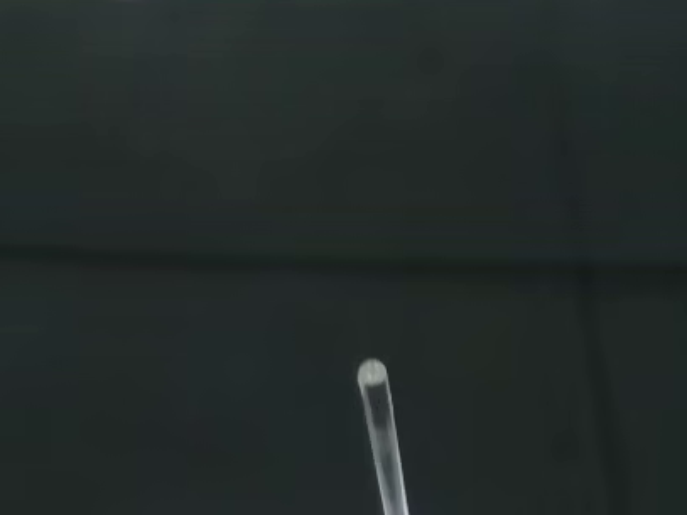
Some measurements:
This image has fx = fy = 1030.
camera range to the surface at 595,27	79.3 centimetres.
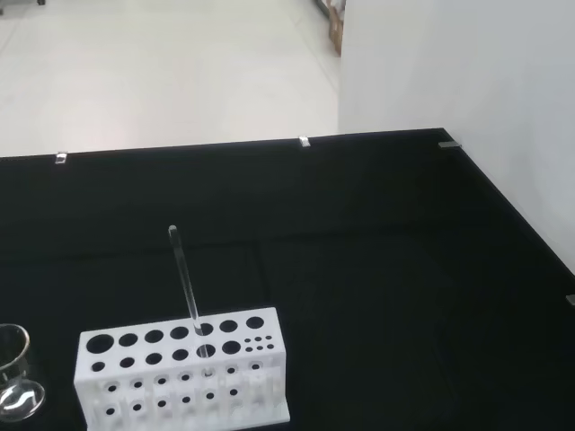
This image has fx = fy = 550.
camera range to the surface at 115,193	100.8 centimetres.
